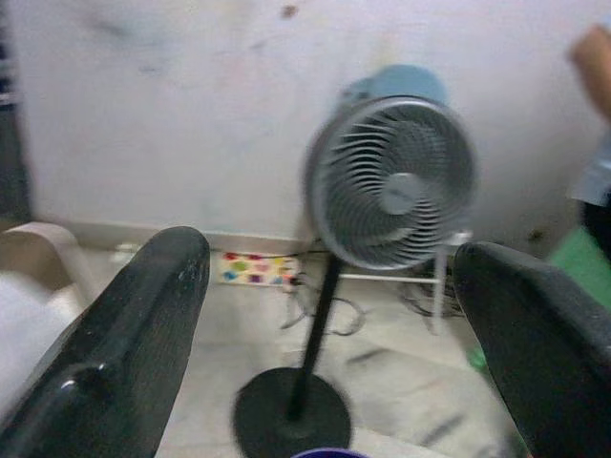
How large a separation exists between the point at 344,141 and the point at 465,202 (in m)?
0.213

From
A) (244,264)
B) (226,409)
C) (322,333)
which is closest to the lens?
(322,333)

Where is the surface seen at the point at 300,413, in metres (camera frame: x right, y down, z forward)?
(-0.019, 0.427, 0.897)

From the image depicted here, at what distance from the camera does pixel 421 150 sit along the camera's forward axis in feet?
1.775

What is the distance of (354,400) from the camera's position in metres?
1.016

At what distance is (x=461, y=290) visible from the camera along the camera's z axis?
0.100 metres

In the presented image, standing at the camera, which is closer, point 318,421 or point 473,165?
point 473,165

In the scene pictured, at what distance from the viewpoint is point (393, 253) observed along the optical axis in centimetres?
58.3

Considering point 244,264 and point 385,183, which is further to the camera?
point 244,264

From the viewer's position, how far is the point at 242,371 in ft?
3.345

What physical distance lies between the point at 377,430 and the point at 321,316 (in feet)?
1.304

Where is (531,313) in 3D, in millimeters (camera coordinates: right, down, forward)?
(40, 15, 70)

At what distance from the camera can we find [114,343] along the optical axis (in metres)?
0.056

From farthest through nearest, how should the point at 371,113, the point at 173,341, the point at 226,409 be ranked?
the point at 226,409
the point at 371,113
the point at 173,341

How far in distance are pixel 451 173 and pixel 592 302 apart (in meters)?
0.527

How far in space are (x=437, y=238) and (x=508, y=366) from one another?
0.532 meters

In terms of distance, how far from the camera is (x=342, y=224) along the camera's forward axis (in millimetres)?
554

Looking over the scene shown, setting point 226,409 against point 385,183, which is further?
point 226,409

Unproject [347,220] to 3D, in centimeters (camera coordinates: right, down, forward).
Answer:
(5.6, -1.1, 55.4)

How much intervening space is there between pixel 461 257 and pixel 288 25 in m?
1.233

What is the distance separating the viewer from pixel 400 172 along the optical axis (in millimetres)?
541

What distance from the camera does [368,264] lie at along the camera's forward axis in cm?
57.9

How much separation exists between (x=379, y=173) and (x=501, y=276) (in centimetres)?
46.5
